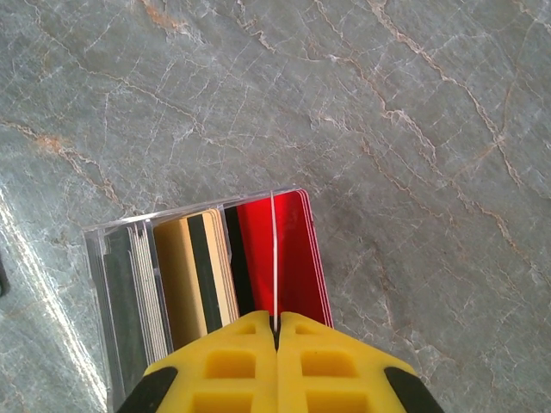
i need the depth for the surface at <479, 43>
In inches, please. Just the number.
8.1
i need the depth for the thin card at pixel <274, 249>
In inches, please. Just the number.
5.2
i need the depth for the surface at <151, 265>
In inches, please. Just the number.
5.5
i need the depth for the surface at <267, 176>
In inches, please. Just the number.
7.8
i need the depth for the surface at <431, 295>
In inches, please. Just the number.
7.8
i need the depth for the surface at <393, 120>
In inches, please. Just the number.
8.0
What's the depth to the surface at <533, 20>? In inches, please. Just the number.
8.2
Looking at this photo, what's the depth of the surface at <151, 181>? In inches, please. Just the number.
7.8
